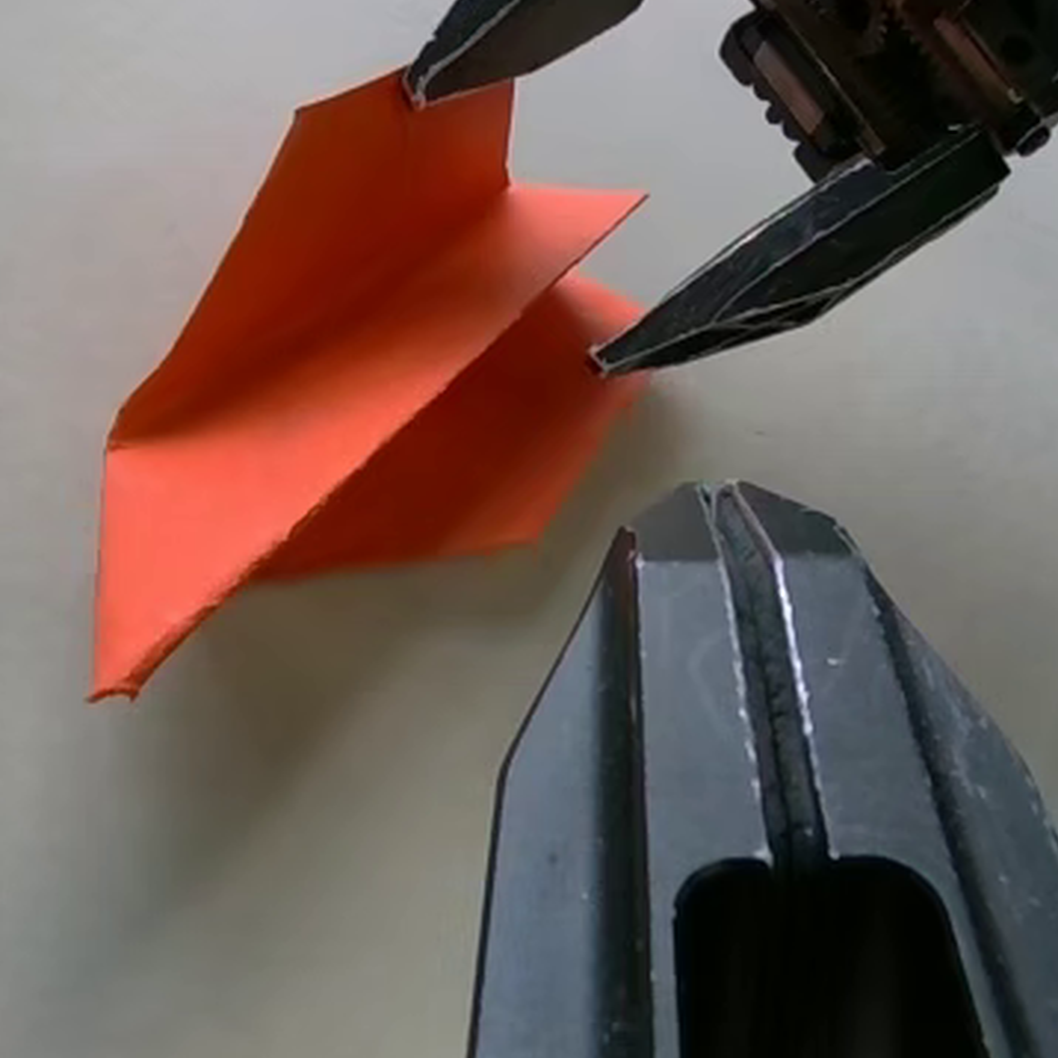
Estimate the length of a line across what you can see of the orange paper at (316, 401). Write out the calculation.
Actual span ≈ 7.5 cm
Edge pixels: (186, 323), (536, 533)
Span in pixels = √((536 − 186)² + (533 − 323)²) = 408 px
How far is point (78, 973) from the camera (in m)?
0.151
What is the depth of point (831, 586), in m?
0.075
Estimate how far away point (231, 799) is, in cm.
17.1
